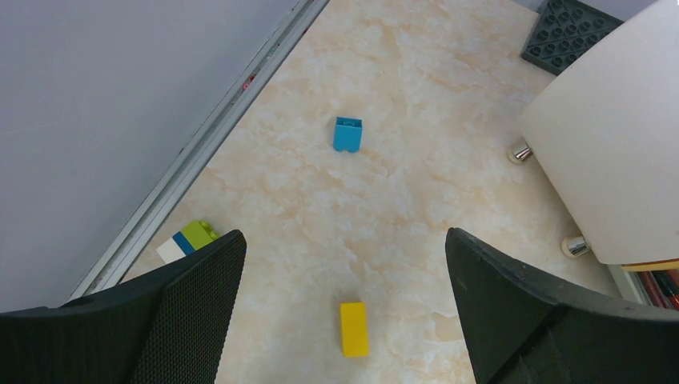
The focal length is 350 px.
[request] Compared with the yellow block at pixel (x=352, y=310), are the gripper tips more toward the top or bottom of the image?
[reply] The gripper tips are nearer the top of the image than the yellow block at pixel (x=352, y=310).
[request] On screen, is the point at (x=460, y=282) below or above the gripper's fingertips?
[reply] In the image, the point at (x=460, y=282) is below the gripper's fingertips.
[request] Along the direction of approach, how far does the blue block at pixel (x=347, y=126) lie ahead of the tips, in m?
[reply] That'd be 0.236 metres.
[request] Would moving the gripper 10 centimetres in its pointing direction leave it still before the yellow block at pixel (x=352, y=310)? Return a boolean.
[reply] false
